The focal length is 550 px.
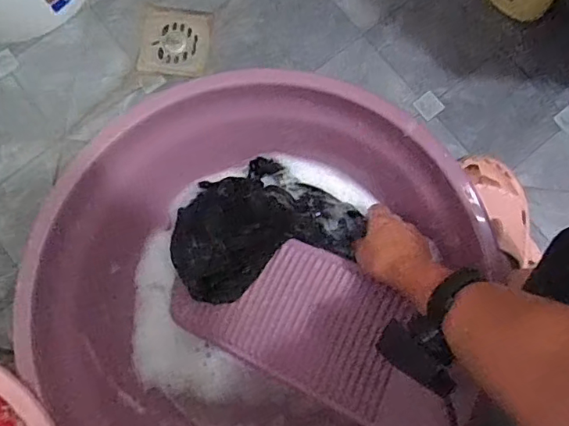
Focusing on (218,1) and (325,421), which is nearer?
(325,421)

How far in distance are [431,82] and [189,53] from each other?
361 millimetres

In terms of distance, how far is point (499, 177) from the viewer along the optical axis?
2.335ft

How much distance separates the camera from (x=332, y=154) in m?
0.69

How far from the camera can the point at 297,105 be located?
66.0 cm

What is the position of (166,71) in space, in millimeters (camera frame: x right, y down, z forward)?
(-172, -210, 816)

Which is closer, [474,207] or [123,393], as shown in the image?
[474,207]

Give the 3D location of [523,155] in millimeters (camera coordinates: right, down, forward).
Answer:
(349, -84, 772)

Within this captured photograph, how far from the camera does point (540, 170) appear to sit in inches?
30.00

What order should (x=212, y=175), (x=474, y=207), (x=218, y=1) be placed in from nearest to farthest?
(x=474, y=207) → (x=212, y=175) → (x=218, y=1)

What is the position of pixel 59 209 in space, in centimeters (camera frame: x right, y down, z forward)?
(-23.2, -0.5, 59.4)

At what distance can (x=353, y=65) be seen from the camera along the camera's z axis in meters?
0.77

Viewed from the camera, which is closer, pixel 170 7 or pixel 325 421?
pixel 325 421

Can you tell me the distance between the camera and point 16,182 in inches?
30.72

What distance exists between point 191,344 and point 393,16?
1.781ft

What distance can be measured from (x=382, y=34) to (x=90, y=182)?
463 mm

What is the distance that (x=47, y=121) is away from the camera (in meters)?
0.80

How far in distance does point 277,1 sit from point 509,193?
439 mm

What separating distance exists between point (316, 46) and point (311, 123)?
0.583 ft

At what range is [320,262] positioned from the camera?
2.143 ft

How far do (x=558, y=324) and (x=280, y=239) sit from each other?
384mm

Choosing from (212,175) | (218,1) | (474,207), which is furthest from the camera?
(218,1)

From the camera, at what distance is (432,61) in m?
0.78
